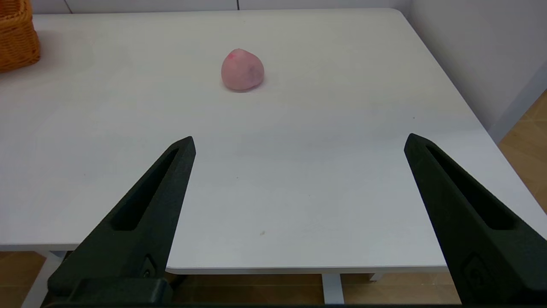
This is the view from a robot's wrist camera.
<question>Would the peach @ (242, 69) make it through a 0.09 meters-wide passage?</question>
<answer>Yes</answer>
<question>From where this photo was taken, how far away is the peach @ (242, 69)? In meters, please.</question>
<answer>0.403 meters</answer>
